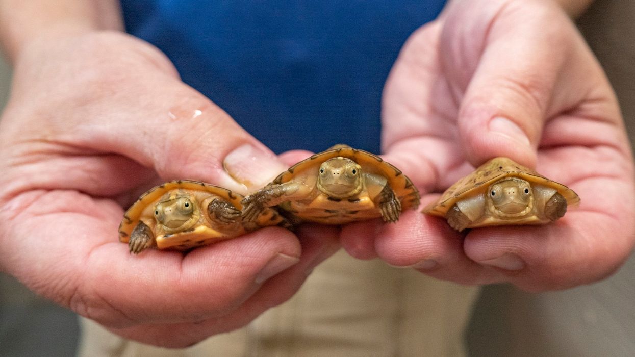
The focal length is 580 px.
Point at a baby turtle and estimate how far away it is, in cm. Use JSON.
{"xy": [336, 189], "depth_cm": 10.5}
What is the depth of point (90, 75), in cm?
12.7
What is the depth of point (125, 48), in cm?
13.2
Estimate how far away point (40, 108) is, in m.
0.127
